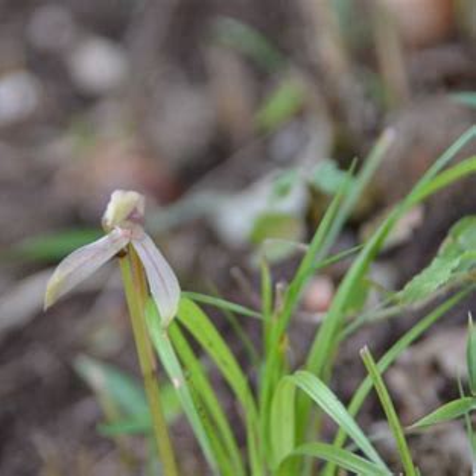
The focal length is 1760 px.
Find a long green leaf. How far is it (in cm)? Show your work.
Pixel: (228, 374)
Opposite edges: (186, 298), (263, 472)
Span in the image = sqrt((263 - 186)**2 + (472 - 298)**2) = 190 px
True span ~ 4.5 cm
Distance from the camera = focal length * true span / span in the image = 1760 * 4.5 / 190 = 41.7 cm
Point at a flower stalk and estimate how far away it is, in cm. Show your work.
Pixel: (136, 288)
Opposite edges: (111, 196), (175, 473)
Span in the image = sqrt((175 - 111)**2 + (473 - 196)**2) = 284 px
True span ~ 6.1 cm
Distance from the camera = focal length * true span / span in the image = 1760 * 6.1 / 284 = 37.8 cm
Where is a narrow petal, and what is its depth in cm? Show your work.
Pixel: (158, 279)
Opposite edges: (143, 233), (172, 318)
Span in the image = sqrt((172 - 143)**2 + (318 - 233)**2) = 90 px
True span ~ 1.9 cm
Distance from the camera = focal length * true span / span in the image = 1760 * 1.9 / 90 = 37.2 cm
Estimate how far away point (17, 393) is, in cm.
58.1
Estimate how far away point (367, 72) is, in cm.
59.9
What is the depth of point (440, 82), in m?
0.577
